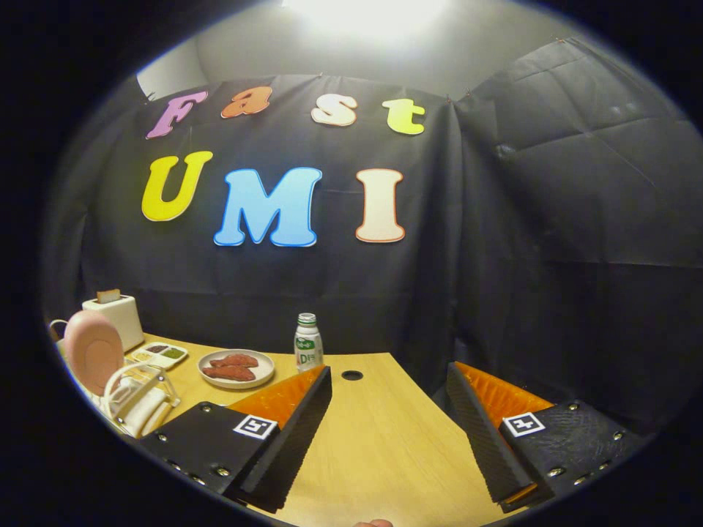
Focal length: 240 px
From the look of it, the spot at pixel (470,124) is 29.8 inches from the camera.
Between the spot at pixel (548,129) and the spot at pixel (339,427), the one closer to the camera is the spot at pixel (339,427).
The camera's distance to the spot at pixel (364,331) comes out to 29.9 inches.
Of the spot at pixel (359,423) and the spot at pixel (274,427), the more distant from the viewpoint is the spot at pixel (359,423).
